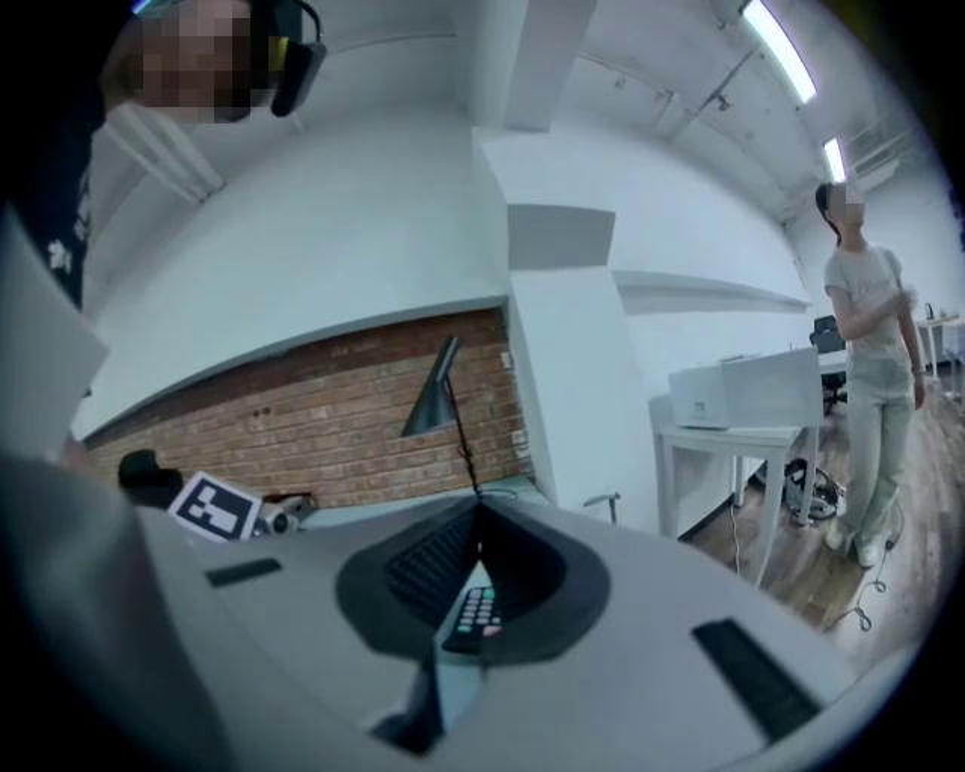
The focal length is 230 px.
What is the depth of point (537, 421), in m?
0.71
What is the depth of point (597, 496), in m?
0.63
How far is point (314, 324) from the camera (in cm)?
64.0
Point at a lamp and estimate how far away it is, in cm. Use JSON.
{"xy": [438, 409], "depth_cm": 53.1}
